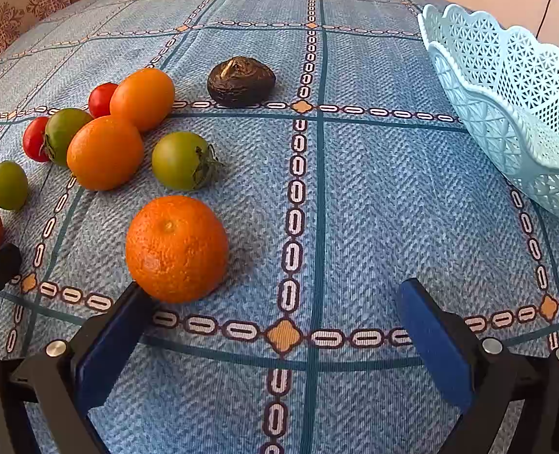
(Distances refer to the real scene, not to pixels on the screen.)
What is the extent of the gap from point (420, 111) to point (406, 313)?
13.4 centimetres

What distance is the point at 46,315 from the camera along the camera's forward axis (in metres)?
0.10

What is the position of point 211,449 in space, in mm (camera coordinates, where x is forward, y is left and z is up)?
(82, 23, -79)

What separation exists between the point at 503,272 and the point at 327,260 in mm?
87

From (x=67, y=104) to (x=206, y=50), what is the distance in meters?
0.12

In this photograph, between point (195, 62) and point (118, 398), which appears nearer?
point (118, 398)

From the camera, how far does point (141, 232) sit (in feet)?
0.31

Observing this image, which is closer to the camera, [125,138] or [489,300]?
[489,300]

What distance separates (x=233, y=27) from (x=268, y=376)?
276 mm

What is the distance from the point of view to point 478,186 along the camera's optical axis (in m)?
0.14

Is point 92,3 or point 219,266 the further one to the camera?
point 92,3

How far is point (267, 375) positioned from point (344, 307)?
3.9cm

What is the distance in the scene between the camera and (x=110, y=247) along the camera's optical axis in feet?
0.40

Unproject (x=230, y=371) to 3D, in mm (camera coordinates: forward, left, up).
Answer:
(98, 17, -52)

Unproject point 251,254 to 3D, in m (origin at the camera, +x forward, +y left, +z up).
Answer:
(0.123, 0.012, -0.011)

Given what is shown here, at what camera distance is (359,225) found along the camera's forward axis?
0.13 metres

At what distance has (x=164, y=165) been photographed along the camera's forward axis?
0.12 metres

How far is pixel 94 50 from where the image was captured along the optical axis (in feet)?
0.71

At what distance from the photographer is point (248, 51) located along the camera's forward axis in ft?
0.68

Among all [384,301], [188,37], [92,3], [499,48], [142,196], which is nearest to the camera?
[384,301]

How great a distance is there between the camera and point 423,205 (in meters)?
0.13

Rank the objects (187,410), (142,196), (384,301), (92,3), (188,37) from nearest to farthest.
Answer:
(187,410) < (384,301) < (142,196) < (188,37) < (92,3)

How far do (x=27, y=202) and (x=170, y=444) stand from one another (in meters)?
0.15
